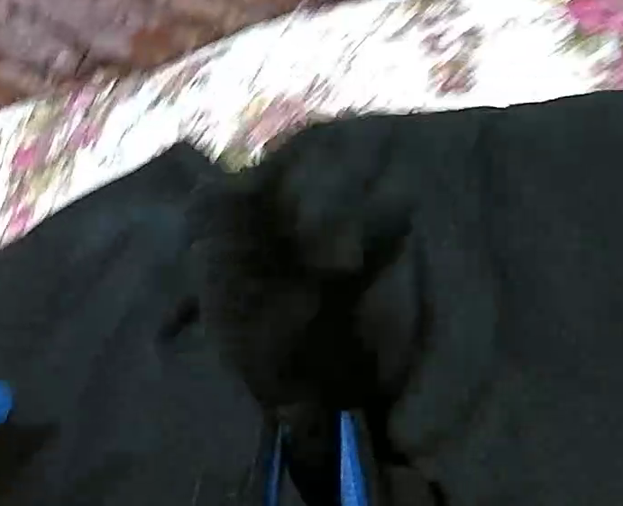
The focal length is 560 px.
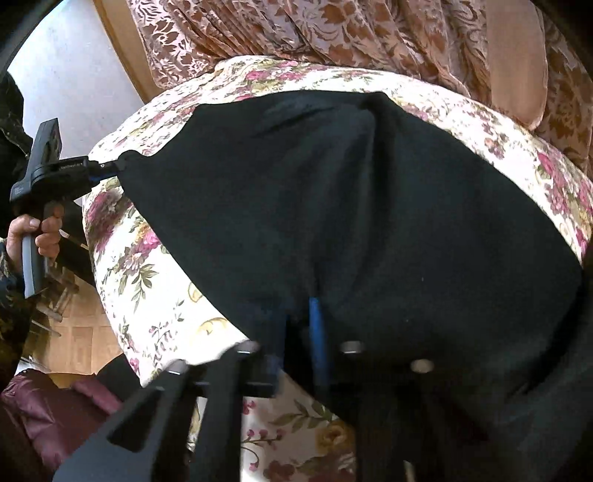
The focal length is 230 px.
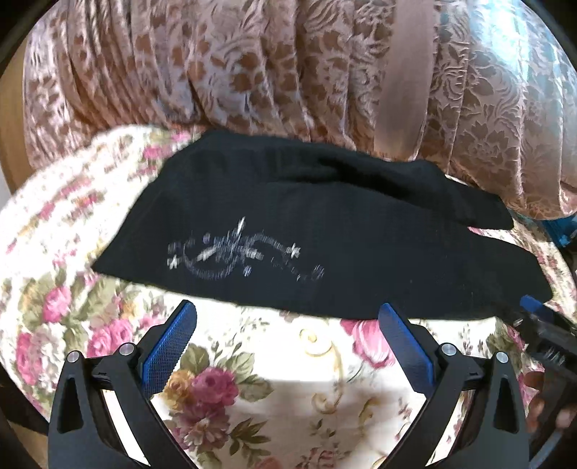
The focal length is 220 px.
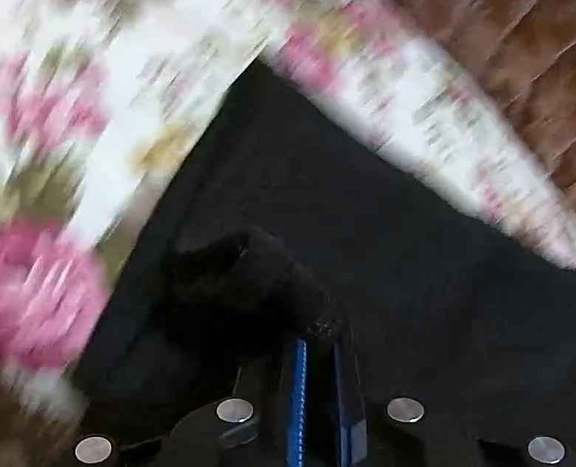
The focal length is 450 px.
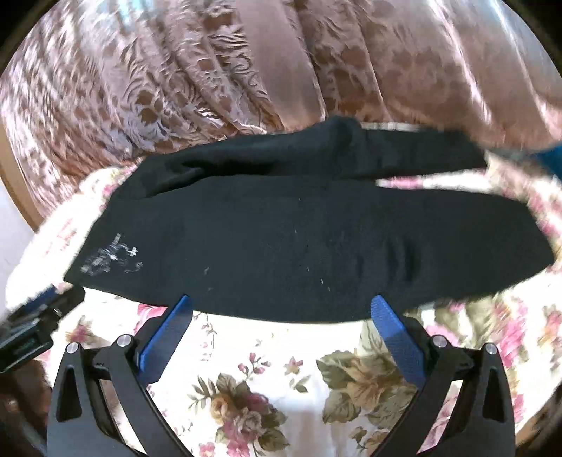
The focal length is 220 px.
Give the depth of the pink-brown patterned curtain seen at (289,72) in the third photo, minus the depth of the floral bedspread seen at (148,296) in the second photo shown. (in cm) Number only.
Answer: 19.4
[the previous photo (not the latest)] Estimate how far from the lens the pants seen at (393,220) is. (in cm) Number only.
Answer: 25.4
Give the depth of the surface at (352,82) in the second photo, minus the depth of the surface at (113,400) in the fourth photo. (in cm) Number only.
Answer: 15.9
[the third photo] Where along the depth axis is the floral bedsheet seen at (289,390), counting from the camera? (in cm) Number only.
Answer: 13.6
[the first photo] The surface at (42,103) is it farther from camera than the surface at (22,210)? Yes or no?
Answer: yes
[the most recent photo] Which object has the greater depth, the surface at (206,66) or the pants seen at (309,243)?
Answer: surface at (206,66)
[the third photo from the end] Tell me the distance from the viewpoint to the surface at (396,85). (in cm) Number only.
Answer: 33.3
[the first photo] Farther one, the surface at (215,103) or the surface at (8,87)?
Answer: surface at (8,87)
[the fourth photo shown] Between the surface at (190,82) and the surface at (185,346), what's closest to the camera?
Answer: surface at (185,346)
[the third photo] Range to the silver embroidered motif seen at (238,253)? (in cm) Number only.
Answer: 21.4
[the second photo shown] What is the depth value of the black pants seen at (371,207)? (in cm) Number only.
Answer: 14.1
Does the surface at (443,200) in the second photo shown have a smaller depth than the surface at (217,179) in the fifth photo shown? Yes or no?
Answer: yes
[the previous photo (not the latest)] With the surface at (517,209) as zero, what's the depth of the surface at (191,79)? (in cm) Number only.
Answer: -19.4
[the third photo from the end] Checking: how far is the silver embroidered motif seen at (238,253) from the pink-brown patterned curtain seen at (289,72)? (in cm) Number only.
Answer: 38.6
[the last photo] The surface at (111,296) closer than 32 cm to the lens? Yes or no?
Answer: yes
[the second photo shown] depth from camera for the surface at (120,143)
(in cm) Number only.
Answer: 42.4
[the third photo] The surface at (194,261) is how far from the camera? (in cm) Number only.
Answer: 20.1
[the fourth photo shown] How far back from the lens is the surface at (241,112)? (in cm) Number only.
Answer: 23.9
